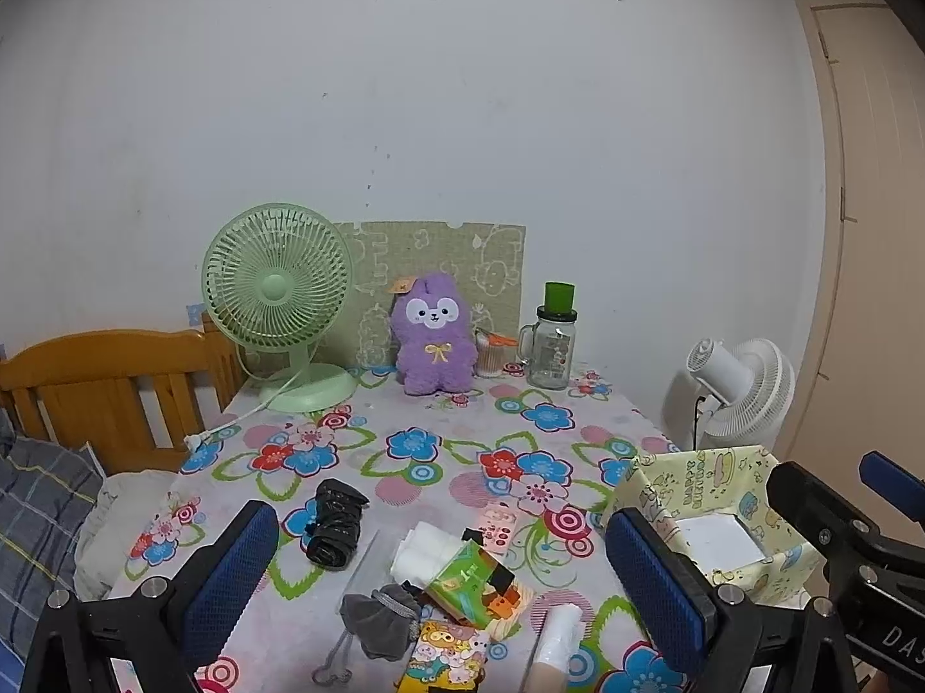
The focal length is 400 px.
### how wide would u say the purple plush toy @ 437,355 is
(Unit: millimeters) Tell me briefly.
Around 128 mm across.

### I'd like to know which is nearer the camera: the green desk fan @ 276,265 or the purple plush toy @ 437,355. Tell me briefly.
The green desk fan is closer to the camera.

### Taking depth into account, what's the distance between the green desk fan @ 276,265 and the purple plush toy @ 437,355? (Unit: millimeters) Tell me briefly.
Looks like 295 mm.

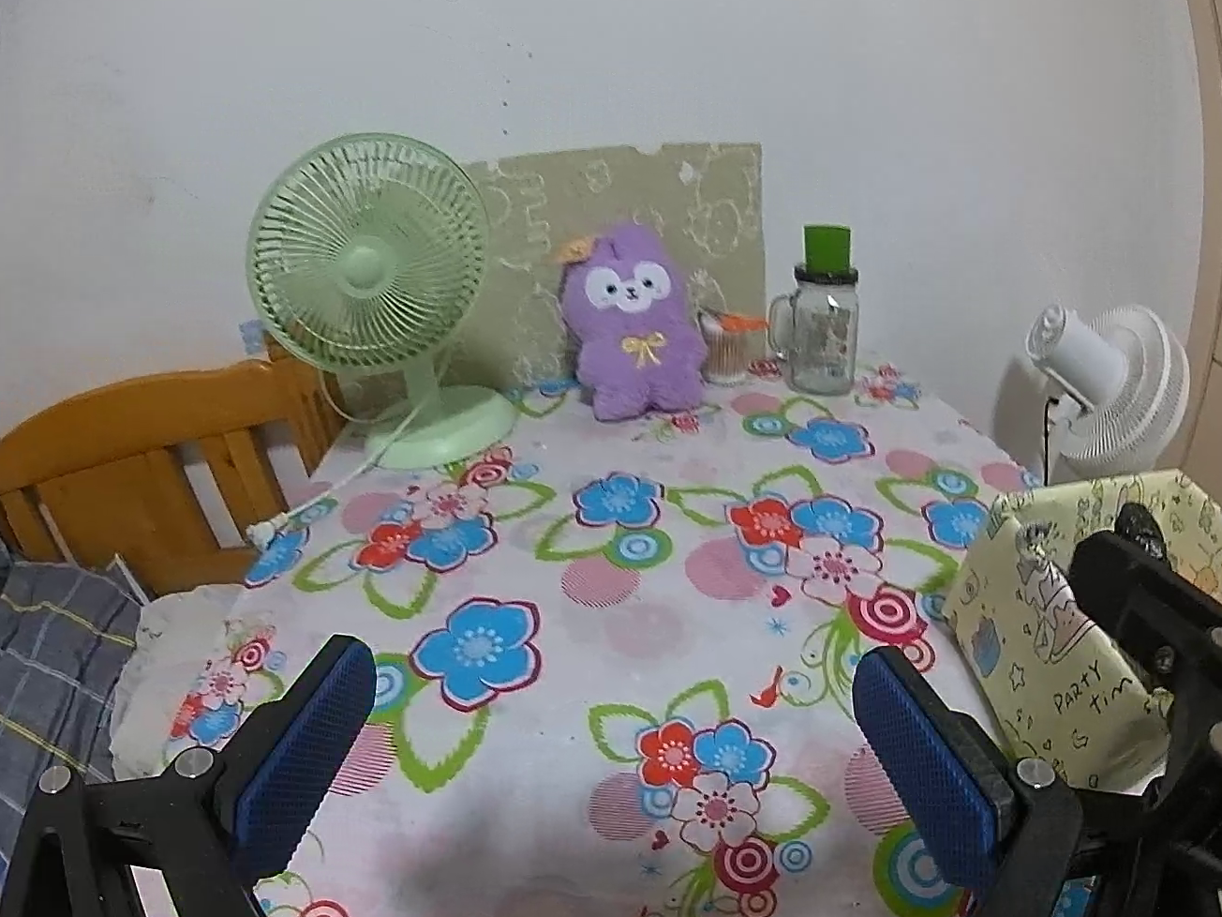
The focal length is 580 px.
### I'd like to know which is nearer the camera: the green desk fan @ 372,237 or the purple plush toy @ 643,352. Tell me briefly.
The green desk fan is closer to the camera.

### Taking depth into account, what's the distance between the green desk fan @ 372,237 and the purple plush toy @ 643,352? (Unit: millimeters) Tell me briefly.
Looks like 288 mm.

